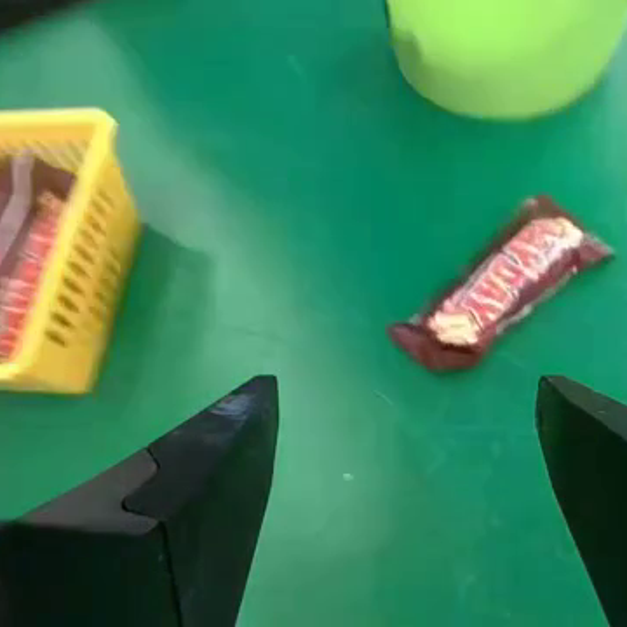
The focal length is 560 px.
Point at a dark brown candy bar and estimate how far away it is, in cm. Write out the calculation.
Location: (542, 249)
Opposite edges: (422, 363), (575, 221)
Apparent size = √((575 − 422)² + (363 − 221)²) = 209 px
Physical size ≈ 9.2 cm
Depth = focal length × physical size / apparent size = 560 × 9.2 / 209 = 24.7 cm
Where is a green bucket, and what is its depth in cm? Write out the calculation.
Location: (500, 58)
Opposite edges: (397, 59), (608, 59)
Apparent size = 608 − 397 = 211 px
Physical size ≈ 10.0 cm
Depth = focal length × physical size / apparent size = 560 × 10.0 / 211 = 26.5 cm
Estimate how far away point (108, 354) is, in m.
0.253
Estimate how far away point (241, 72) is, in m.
0.333
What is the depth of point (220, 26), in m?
0.357
